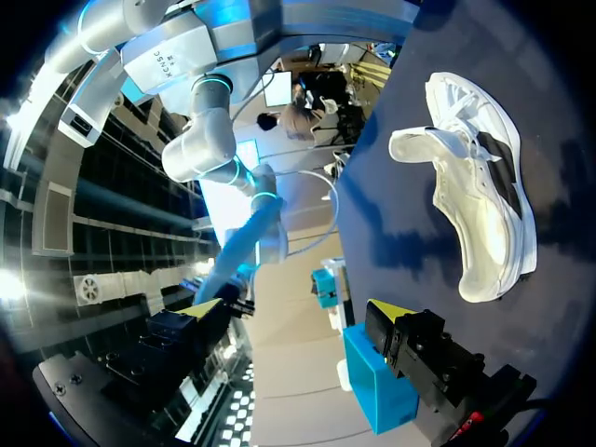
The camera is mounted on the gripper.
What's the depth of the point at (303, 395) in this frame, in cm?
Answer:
about 178.4 centimeters
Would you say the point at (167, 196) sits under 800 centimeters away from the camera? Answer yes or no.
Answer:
yes
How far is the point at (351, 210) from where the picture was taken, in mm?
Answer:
about 807 millimeters
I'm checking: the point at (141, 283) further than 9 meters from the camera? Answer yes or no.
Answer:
no
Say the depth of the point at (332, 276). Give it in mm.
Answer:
about 1737 millimeters
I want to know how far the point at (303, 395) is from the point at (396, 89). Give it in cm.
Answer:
about 279.2 centimeters
